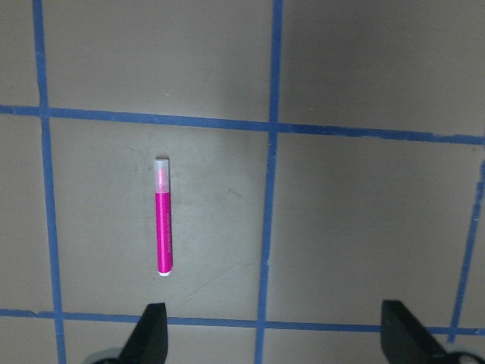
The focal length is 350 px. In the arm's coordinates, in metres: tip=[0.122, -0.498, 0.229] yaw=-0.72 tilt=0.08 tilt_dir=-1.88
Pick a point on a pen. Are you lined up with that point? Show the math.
Pen: pixel (164, 216)
Going straight down, the gripper lands at: (250, 195)
Error right in the image ≈ -0.098 m
Error up in the image ≈ -0.021 m
Image right, in the arm's axes = (cos(yaw), sin(yaw)) = (cos(-0.72), sin(-0.72)) = (0.752, -0.659)
Image up, in the arm's axes = (-sin(yaw), cos(yaw)) = (0.659, 0.752)
Move = error right × image right + error up × image up = -0.098 × (0.752, -0.659) + (-0.021) × (0.659, 0.752) = (-0.088, 0.049) m
Goal = tip + move = (0.122, -0.498) + (-0.088, 0.049) = (0.034, -0.449) m
Distance to move = √((-0.088)² + 0.049²) = 0.101 m
Lined up (within 0.02 m)? 0.101 ≥ 0.02, so no
